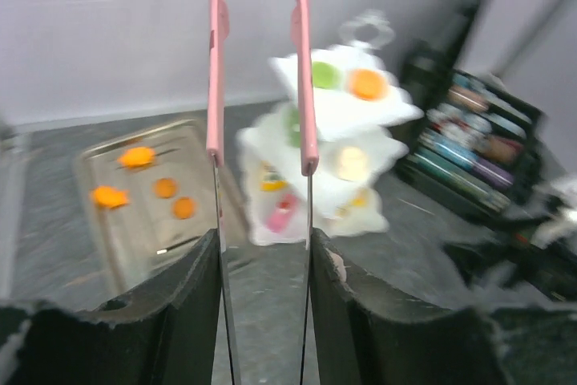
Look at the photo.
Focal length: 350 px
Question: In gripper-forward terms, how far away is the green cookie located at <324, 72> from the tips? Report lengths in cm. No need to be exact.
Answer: 33cm.

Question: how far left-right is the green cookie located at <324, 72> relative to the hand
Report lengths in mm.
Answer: Right by 76mm.

